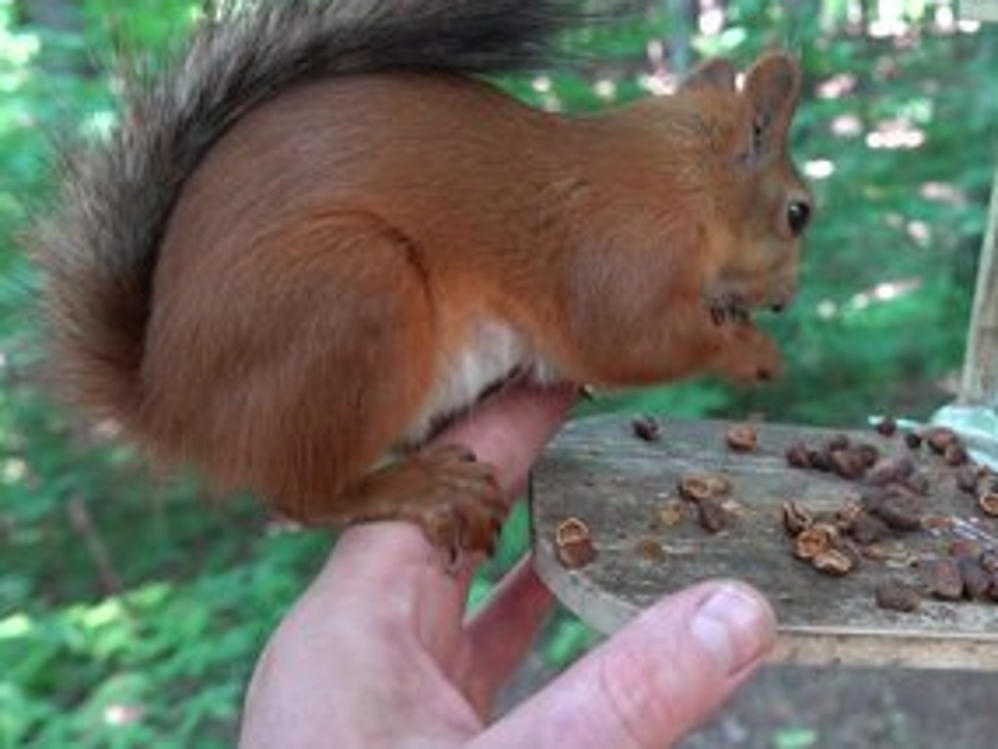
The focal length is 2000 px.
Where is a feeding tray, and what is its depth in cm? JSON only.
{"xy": [793, 586], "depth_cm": 41.7}
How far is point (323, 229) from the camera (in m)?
0.466
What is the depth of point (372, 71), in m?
0.501
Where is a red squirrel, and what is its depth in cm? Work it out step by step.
Position in the image: (414, 208)
Opposite edges: (64, 390), (779, 54)
Size in the image = sqrt((779 - 64)^2 + (390 - 54)^2) = 790 px
Real size ≈ 19.5 cm
Distance from the camera = focal length * real size / size in the image = 2000 * 19.5 / 790 = 49.4 cm
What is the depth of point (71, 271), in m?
0.494
